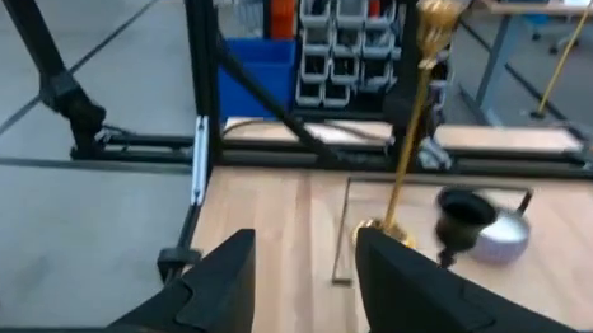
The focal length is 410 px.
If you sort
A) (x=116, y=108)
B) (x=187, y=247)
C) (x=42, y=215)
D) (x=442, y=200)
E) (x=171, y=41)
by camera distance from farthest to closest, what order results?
(x=171, y=41) → (x=116, y=108) → (x=42, y=215) → (x=187, y=247) → (x=442, y=200)

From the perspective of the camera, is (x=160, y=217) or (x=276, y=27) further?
(x=276, y=27)

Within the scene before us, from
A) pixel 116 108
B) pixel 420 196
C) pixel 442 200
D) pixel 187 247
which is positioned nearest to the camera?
pixel 442 200

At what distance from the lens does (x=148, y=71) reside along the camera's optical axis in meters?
3.078

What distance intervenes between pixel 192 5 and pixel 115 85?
2.557 metres

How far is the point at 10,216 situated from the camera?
1.785 meters

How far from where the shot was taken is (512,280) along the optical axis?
40.5 centimetres

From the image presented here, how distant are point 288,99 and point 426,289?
7.637 feet

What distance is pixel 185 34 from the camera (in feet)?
12.123

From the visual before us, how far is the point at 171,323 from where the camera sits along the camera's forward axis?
0.057 metres

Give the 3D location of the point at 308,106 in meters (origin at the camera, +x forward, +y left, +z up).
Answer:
(2.445, -0.065, 0.355)

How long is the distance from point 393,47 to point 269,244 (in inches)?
73.27

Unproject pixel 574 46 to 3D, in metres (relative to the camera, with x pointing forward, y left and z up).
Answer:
(3.856, -2.468, 1.071)

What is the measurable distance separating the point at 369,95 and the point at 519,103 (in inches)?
46.62

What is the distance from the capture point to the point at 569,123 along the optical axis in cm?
269.9

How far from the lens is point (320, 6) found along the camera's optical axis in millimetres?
2258

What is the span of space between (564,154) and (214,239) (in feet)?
2.252

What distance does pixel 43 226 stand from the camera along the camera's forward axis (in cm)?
174.5

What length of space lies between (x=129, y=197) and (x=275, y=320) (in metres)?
1.616

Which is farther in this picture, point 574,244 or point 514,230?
point 574,244

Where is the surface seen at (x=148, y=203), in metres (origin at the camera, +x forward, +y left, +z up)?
(1.902, 0.708, -0.179)

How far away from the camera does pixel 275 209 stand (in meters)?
0.691

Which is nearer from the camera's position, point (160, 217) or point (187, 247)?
point (187, 247)
